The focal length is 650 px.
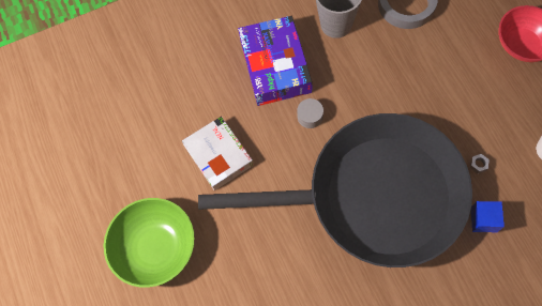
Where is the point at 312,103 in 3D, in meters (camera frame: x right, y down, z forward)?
(0.066, -0.080, 1.037)

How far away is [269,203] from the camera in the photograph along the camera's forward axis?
0.957 m

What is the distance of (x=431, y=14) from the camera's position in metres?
1.086

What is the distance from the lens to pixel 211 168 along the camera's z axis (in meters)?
1.008

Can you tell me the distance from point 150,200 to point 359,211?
315 mm

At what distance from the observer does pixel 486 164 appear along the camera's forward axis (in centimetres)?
99.9

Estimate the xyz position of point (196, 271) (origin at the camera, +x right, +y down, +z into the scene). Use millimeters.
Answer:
(-110, 175, 982)

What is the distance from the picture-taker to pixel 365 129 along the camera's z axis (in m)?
1.016

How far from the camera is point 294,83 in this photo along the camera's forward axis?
102.9 centimetres

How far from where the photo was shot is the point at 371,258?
37.05 inches

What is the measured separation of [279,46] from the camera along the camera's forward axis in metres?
1.054

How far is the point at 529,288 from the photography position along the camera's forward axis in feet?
3.102

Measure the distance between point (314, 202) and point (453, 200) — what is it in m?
0.216

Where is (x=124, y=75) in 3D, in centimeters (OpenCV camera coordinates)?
(-24.5, -13.0, 109.9)

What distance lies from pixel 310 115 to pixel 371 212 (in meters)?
0.181
